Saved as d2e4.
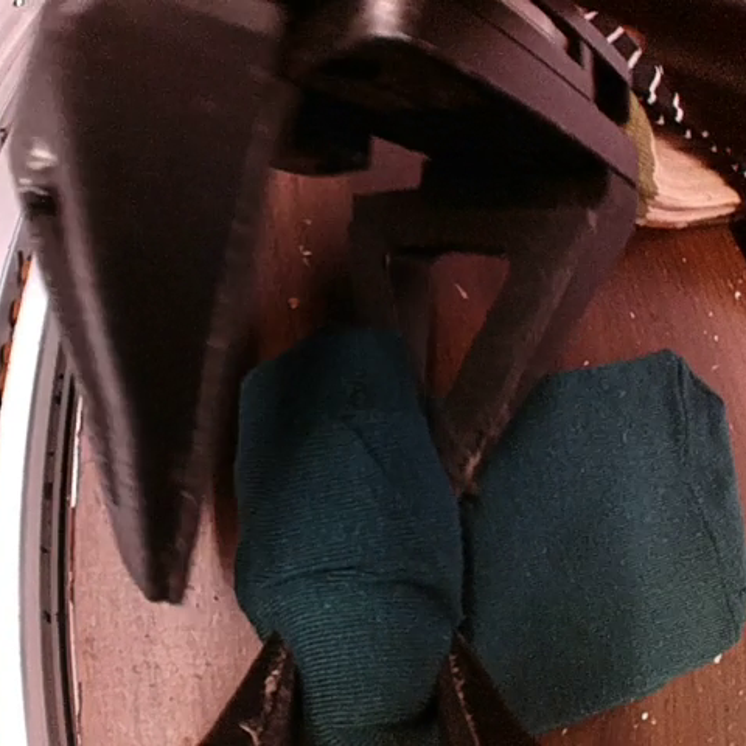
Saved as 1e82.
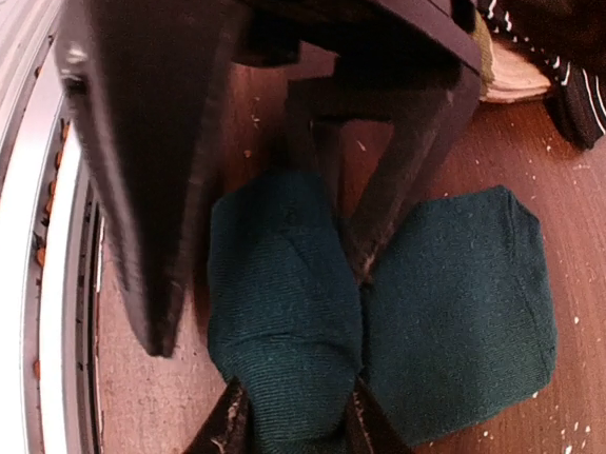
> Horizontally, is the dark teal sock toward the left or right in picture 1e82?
right
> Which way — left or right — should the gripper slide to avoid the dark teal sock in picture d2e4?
left
